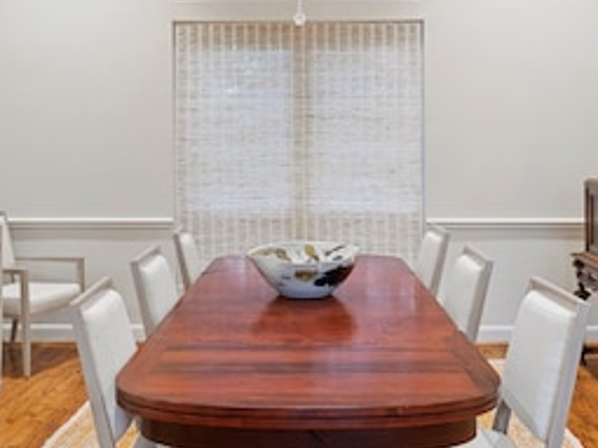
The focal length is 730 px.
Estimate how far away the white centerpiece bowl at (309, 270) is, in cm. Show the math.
Edges: (247, 256), (358, 256)
True size ~ 37.4 cm
Apparent size = 358 - 247 = 111 px
Depth = focal length * true size / apparent size = 730 * 37.4 / 111 = 246.0 cm
